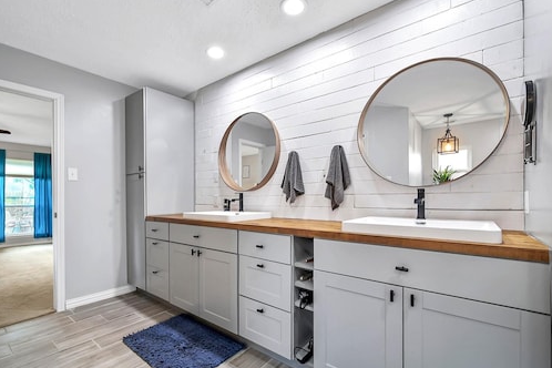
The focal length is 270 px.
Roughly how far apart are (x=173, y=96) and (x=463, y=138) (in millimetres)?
2742

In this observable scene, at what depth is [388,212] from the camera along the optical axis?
1.88 meters

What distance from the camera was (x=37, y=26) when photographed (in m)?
2.05

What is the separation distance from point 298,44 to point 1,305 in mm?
3793

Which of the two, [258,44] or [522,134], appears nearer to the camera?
[522,134]

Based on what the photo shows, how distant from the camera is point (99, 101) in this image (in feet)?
9.37

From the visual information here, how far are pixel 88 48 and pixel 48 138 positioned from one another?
4737 mm

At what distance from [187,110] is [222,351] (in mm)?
2573

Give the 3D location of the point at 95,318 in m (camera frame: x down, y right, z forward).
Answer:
(1.20, -1.61, 2.29)

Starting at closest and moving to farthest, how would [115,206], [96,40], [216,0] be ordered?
[216,0]
[96,40]
[115,206]

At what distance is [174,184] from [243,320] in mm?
1773

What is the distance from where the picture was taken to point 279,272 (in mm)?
1688

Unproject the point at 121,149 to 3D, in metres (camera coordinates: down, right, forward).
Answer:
(-0.38, -1.75, 3.01)

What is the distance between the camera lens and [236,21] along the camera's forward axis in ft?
6.87

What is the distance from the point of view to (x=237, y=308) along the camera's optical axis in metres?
1.88

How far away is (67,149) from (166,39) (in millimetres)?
1451

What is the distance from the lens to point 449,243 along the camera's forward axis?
1.15m

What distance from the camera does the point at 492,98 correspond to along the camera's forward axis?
5.30 ft

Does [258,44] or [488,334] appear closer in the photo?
[488,334]

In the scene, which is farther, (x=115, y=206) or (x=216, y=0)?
(x=115, y=206)

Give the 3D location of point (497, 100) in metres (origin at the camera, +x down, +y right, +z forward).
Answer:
(-0.45, 1.20, 1.60)

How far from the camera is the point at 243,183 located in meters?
2.75

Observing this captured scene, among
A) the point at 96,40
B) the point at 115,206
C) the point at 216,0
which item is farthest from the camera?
the point at 115,206
